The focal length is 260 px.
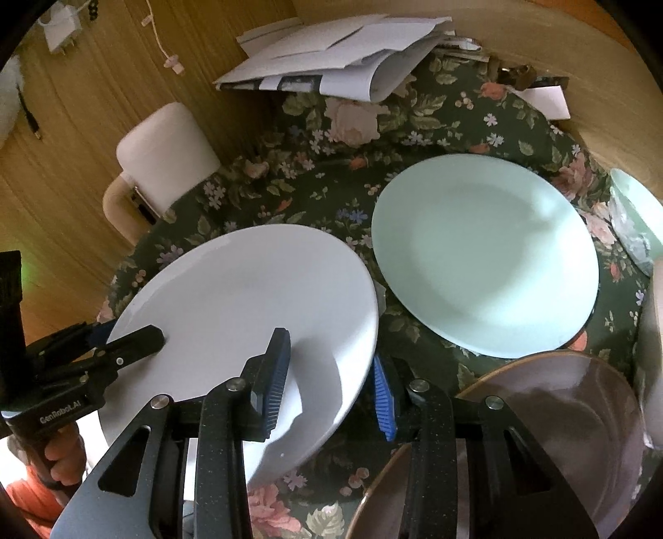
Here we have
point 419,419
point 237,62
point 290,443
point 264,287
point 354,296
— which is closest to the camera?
point 419,419

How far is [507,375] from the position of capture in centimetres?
9.5

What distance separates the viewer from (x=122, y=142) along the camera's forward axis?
15.0cm

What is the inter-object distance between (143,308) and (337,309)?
0.16 metres

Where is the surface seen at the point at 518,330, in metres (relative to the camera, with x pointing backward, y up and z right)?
(-0.120, -0.033, 0.117)

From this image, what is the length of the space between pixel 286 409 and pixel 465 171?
0.23 meters

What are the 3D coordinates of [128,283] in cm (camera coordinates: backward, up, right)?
(-18.5, -0.8, -18.0)

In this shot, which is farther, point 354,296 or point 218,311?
point 218,311

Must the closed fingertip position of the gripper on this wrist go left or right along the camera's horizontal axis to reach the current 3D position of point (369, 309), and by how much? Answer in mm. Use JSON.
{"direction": "right", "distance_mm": 20}

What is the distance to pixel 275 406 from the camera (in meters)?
0.08

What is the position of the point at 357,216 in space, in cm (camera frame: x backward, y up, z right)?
(-20.8, 4.9, 2.7)

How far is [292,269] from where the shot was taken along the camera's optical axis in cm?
15.7

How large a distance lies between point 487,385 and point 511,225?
0.444ft

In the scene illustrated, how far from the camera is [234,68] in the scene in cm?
21.3

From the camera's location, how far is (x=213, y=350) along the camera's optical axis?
148 mm

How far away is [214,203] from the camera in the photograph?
0.22 meters

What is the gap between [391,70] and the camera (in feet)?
0.40

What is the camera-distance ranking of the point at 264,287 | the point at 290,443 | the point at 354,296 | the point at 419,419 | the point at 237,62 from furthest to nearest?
the point at 237,62 > the point at 264,287 > the point at 354,296 > the point at 290,443 > the point at 419,419

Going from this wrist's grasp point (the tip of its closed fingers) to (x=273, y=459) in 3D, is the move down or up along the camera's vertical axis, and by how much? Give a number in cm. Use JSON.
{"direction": "down", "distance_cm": 3.8}

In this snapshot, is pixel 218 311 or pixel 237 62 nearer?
pixel 218 311

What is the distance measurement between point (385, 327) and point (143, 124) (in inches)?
9.61

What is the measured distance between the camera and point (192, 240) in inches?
8.46

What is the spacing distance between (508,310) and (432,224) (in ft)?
0.29

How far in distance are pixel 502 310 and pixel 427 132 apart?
0.509 feet

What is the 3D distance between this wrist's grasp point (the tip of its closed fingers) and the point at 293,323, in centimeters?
2.3

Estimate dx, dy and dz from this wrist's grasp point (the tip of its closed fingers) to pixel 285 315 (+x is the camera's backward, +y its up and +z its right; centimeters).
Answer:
(-1.5, 1.4, -2.3)

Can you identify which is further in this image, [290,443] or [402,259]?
[402,259]
